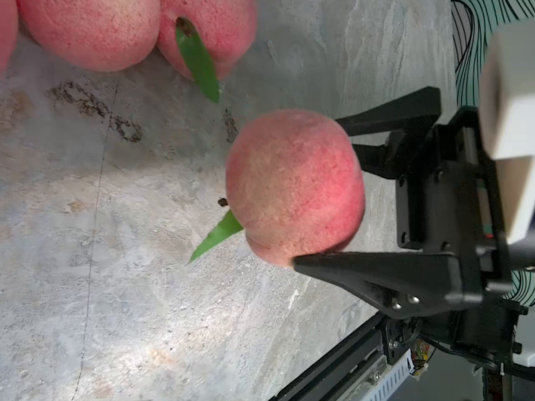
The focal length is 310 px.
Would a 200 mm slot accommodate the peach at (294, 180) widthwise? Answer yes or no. yes
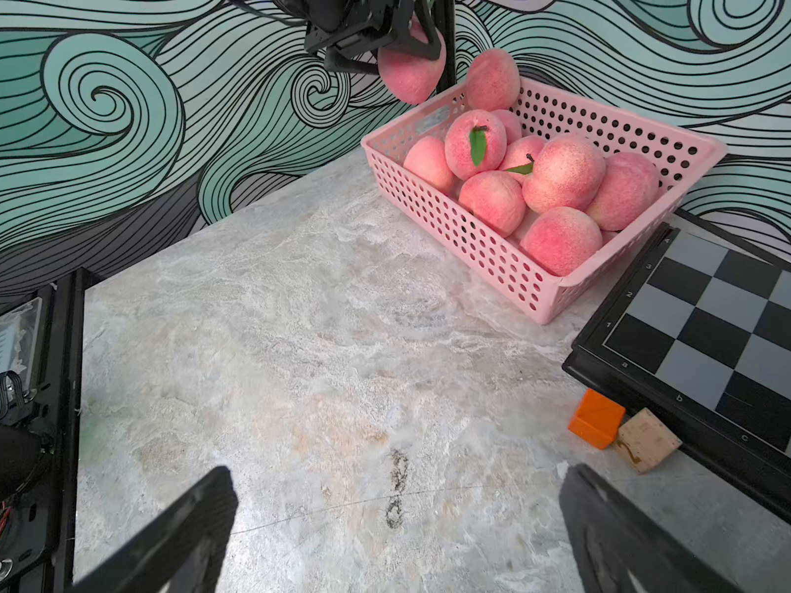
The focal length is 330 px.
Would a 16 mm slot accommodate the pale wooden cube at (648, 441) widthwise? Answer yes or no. no
